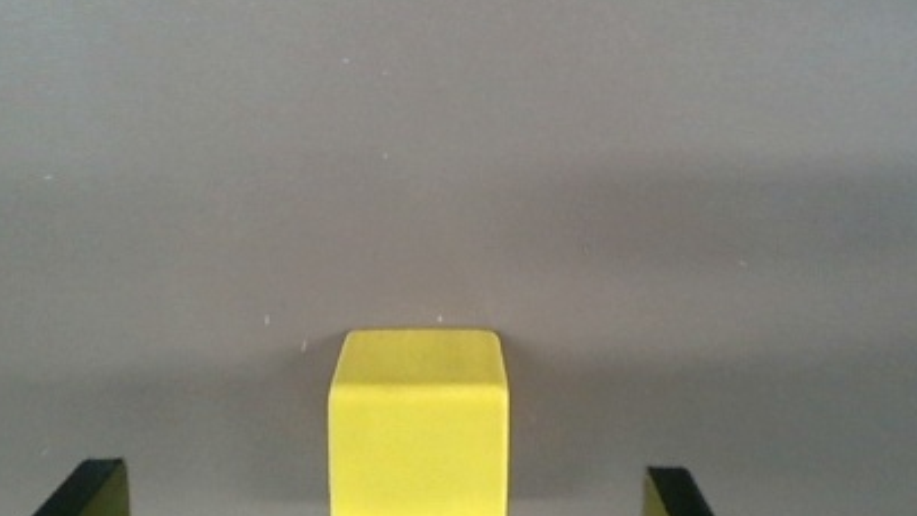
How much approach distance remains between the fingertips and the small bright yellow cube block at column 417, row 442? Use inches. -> Still 2.9 in.
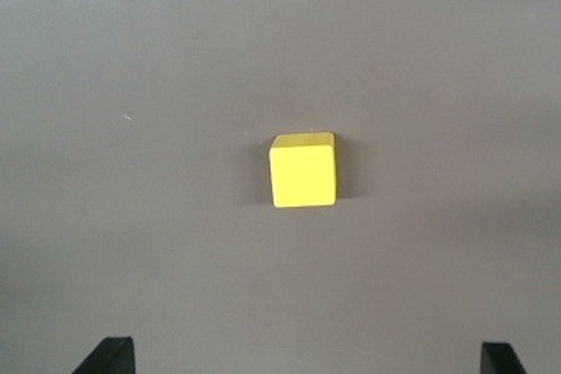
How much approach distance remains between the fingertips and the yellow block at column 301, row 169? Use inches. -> Still 11.9 in.
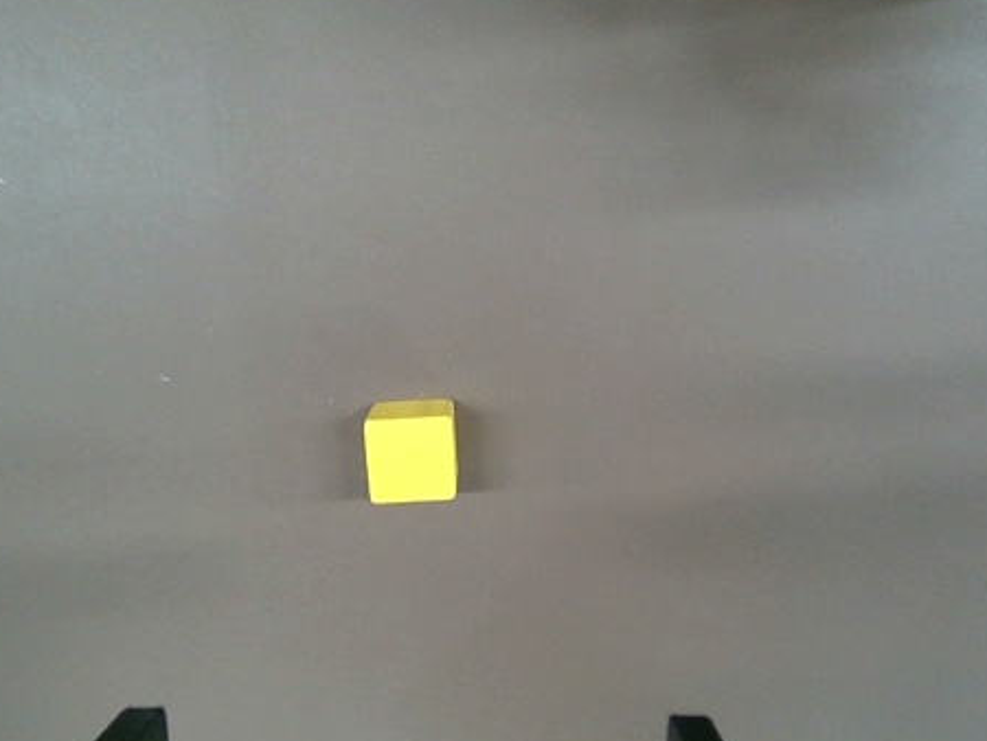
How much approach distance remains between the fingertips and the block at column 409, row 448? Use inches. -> Still 12.5 in.
